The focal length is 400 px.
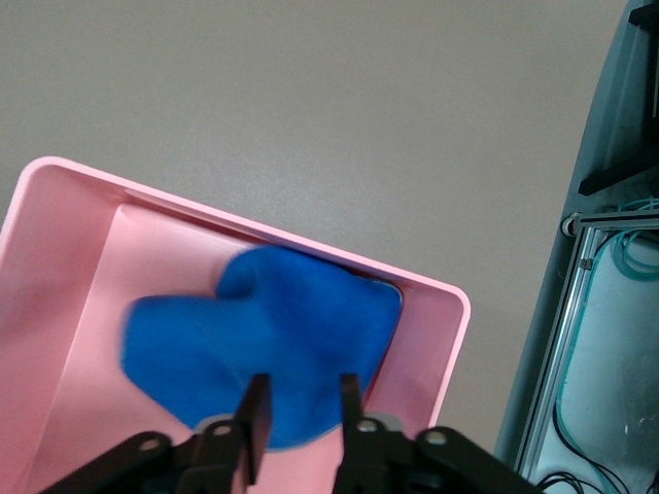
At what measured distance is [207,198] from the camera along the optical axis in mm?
297

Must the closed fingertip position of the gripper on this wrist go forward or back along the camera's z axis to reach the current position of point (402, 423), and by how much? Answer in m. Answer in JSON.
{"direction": "forward", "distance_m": 0.079}

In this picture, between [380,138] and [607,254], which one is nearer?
[380,138]

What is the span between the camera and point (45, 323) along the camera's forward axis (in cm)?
24.1

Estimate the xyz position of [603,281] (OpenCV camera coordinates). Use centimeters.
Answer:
(76.1, 9.2, 110.4)

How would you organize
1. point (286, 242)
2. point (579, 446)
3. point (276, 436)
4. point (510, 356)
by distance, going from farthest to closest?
point (579, 446) → point (510, 356) → point (276, 436) → point (286, 242)

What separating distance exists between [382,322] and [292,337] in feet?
0.23

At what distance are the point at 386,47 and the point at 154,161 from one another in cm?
20.1

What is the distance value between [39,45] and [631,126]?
1521 mm

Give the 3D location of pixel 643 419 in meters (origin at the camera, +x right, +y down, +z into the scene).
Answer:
(0.892, 0.490, 1.133)

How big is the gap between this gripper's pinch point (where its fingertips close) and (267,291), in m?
0.10

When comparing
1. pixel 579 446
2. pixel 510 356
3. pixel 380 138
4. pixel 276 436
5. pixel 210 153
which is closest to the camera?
pixel 276 436

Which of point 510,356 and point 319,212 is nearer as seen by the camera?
point 319,212

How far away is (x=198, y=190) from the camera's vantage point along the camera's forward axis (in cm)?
29.6

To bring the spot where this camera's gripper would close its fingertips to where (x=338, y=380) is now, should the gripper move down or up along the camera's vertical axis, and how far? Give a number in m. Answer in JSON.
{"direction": "down", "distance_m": 0.033}

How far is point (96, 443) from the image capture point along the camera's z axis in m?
0.29

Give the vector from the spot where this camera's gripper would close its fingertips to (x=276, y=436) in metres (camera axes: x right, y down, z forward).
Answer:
(-0.027, 0.069, 0.107)

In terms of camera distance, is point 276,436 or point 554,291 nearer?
point 276,436

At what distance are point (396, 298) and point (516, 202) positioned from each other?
14.1cm

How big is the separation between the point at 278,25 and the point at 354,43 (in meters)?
0.06

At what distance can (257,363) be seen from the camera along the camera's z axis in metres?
0.26

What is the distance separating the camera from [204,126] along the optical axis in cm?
29.6

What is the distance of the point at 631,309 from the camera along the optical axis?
1.12 meters

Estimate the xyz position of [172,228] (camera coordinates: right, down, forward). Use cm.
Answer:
(-11.7, -1.4, 29.2)

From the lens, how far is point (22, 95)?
0.27 m

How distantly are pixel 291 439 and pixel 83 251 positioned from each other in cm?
18.9

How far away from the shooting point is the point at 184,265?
0.29 metres
